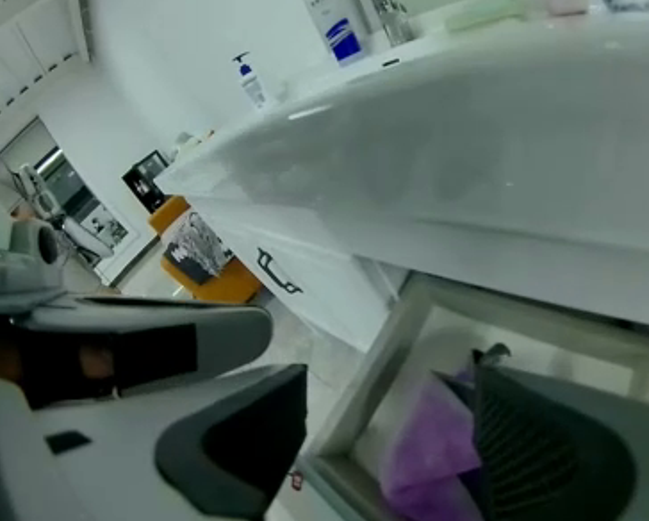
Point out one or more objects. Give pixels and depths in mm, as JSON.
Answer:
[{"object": "drawer", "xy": [359, 388], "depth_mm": 257}]

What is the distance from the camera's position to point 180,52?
109.6 centimetres

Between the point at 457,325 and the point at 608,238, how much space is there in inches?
9.11

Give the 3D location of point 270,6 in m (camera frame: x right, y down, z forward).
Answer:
(-0.193, -0.696, 0.581)

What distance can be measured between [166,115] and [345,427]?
99.93 inches

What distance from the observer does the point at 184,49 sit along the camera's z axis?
3.437 ft

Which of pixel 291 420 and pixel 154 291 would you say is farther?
pixel 154 291

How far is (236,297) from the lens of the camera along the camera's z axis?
1.215 metres

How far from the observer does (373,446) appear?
0.265 metres

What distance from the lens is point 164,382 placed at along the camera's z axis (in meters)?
0.098

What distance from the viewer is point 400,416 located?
268 mm

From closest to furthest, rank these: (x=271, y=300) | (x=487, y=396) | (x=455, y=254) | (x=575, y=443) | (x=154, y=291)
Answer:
(x=575, y=443) → (x=487, y=396) → (x=455, y=254) → (x=271, y=300) → (x=154, y=291)

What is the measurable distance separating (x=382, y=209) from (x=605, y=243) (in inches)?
4.70

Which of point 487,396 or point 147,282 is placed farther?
point 147,282

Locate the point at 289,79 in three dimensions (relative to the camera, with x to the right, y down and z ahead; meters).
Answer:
(-0.132, -0.561, 0.752)

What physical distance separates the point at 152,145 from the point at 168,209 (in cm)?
168.5

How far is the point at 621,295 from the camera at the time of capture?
0.265ft

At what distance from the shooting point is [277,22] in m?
0.614
